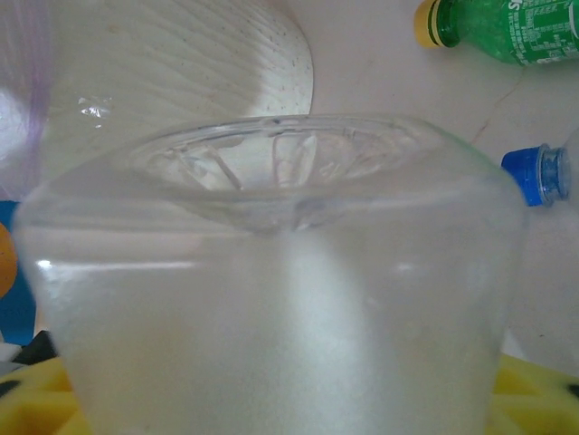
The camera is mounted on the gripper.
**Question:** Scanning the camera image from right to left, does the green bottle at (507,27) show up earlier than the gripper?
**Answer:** yes

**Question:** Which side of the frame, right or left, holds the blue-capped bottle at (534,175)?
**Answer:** right

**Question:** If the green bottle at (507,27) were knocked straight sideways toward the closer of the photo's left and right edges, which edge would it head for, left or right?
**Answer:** right

